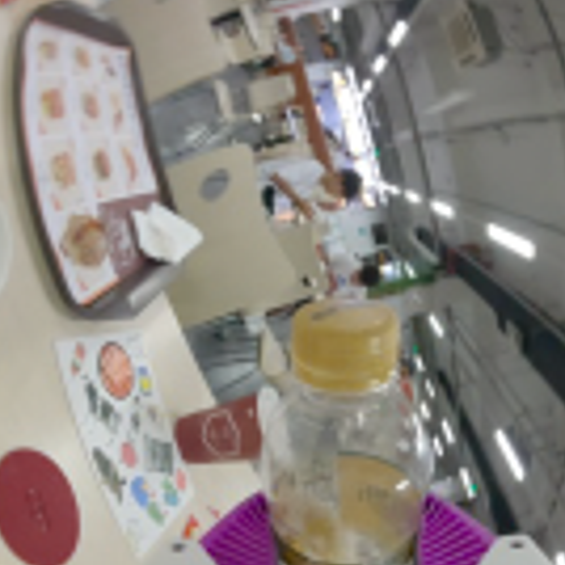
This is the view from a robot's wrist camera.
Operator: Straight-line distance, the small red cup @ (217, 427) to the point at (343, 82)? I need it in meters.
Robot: 7.793 meters or so.
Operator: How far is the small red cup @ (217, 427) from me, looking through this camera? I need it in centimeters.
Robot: I'd estimate 39.1 centimeters.
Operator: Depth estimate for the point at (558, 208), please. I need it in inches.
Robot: Around 119.7 inches.
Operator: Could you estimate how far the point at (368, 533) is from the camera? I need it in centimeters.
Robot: Close to 8.1 centimeters.
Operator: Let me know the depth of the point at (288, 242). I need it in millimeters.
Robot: The depth is 1706 millimeters.
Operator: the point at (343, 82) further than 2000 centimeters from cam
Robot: No
